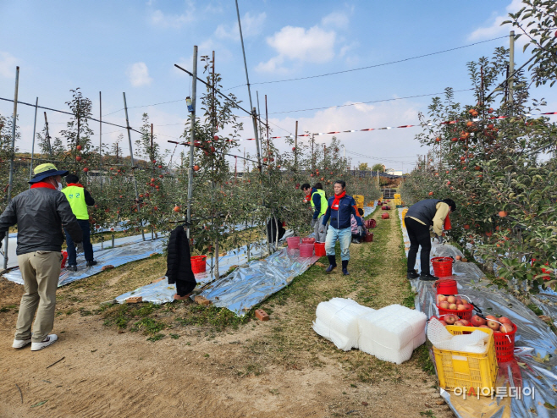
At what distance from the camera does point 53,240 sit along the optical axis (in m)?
3.40

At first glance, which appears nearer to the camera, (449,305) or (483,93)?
(449,305)

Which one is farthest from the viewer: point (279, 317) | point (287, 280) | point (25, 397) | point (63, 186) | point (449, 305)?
point (63, 186)

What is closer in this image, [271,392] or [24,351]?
[271,392]

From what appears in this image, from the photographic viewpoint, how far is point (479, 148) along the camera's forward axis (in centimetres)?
527

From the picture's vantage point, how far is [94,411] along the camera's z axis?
2375mm

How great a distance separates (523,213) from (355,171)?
73.1 ft

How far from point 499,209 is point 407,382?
3.02 meters

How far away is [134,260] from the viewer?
23.9ft

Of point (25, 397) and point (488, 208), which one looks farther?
point (488, 208)

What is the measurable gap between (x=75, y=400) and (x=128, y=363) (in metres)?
0.57

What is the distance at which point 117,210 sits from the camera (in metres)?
8.59

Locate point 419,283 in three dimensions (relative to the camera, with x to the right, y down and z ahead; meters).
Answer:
(2.27, 1.19, 5.12)

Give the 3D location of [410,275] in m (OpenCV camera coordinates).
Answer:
(2.28, 1.15, 5.52)

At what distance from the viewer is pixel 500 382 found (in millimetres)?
2477

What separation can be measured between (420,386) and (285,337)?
148 centimetres

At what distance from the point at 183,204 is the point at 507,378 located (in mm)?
4123

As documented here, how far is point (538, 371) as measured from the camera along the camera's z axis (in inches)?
102

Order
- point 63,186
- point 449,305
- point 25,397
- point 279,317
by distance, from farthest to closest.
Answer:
point 63,186
point 279,317
point 449,305
point 25,397

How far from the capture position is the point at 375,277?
5.88 m

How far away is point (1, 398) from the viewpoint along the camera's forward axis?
2545 millimetres

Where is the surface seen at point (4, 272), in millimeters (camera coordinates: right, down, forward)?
(-5199, 1197, 6039)

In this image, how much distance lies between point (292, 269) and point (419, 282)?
87.5 inches
